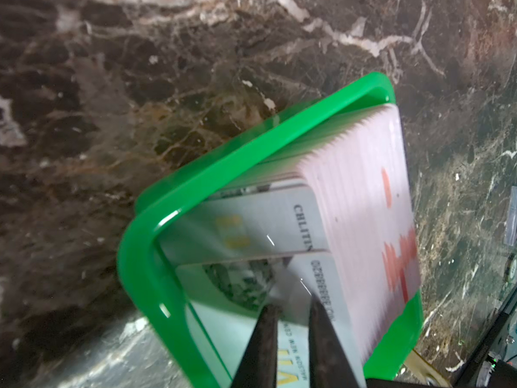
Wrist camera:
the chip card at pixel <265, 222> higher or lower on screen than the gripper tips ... higher
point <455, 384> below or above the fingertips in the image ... below
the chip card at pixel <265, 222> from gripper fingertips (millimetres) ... 36
